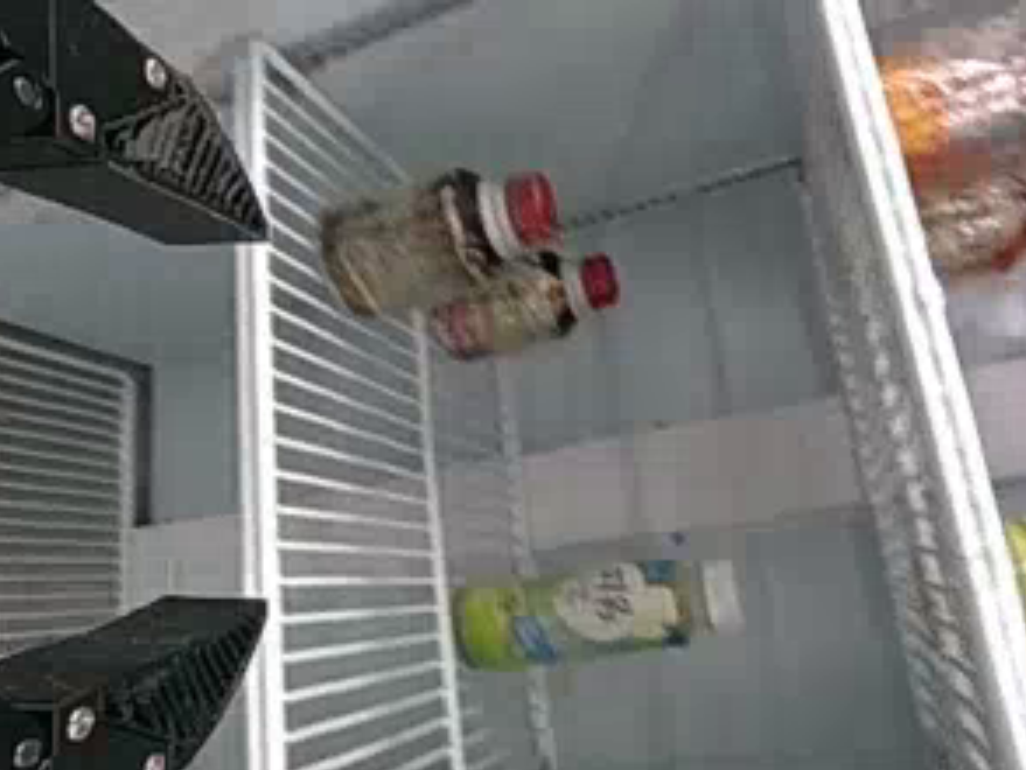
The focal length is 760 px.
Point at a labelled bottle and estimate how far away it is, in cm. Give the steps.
Position in the image: (414, 243)
Opposite edges: (331, 273), (555, 203)
Span in the image = sqrt((555 - 331)^2 + (273 - 203)^2) = 235 px
Physical span ≈ 12.7 cm
Depth = focal length * physical span / span in the image = 760 * 12.7 / 235 = 41.1 cm
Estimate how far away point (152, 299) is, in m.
0.714
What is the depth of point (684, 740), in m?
0.588
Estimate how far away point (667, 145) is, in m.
0.570
